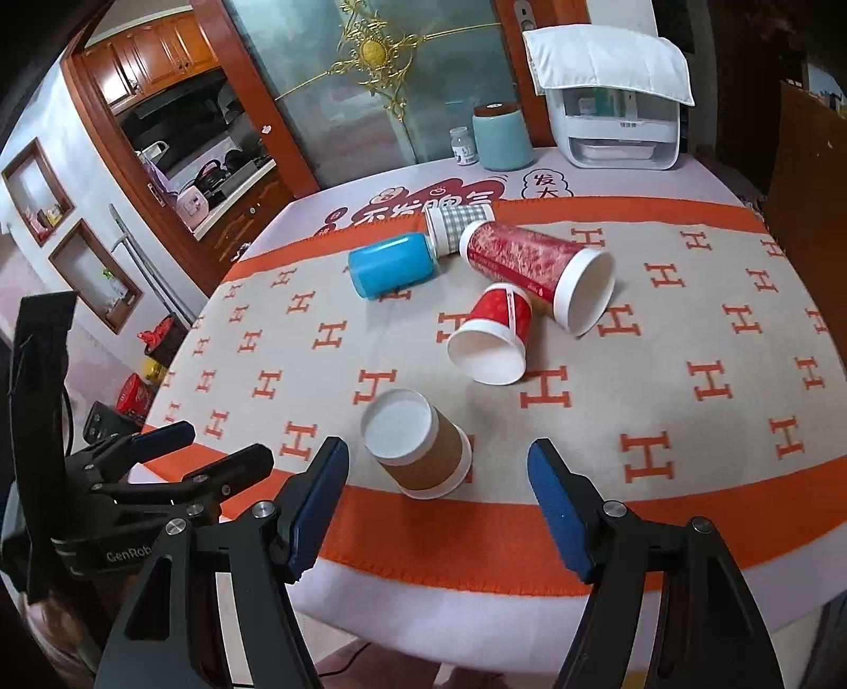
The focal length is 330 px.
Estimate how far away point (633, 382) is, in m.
0.270
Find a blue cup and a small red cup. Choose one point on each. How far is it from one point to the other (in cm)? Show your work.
Blue cup: pixel (392, 264), depth ≈ 39.7 cm
Small red cup: pixel (489, 345), depth ≈ 28.4 cm
Difference across the image ≈ 15.1 cm
Depth difference = 39.7 - 28.4 = 11.3 cm
Total distance = √(difference across the image² + depth difference²) = √(15.1² + 11.3²) = 18.9 cm
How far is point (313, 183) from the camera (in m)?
0.825
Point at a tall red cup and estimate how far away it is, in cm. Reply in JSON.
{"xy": [571, 278], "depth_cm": 26.0}
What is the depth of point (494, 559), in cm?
22.3
